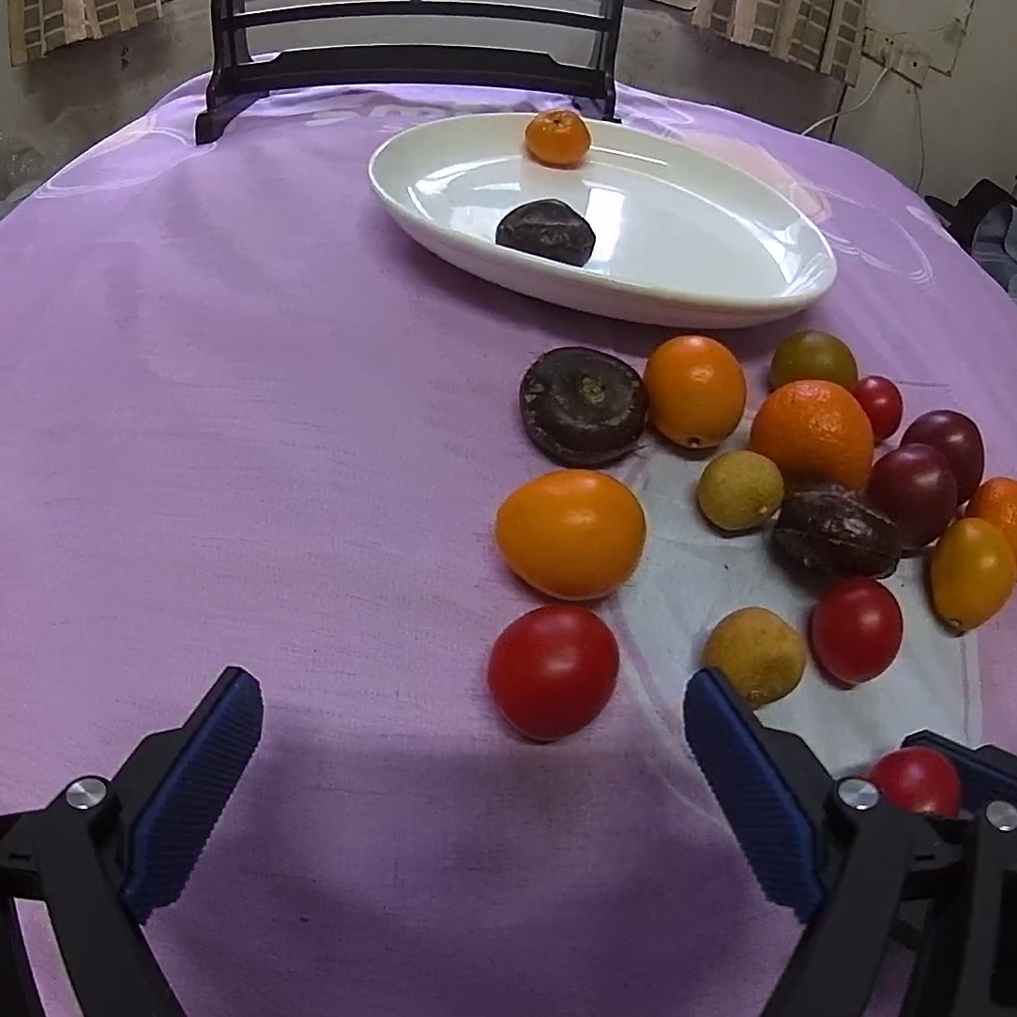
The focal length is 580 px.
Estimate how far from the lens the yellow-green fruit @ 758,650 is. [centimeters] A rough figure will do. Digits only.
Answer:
13
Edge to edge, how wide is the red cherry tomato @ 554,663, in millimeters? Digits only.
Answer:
30
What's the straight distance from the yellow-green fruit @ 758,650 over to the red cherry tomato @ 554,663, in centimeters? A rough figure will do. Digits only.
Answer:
5
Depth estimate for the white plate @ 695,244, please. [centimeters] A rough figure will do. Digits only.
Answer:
28
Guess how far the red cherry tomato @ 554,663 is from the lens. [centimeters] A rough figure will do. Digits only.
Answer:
12
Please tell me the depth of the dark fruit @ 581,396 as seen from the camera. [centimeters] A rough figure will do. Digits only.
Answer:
18
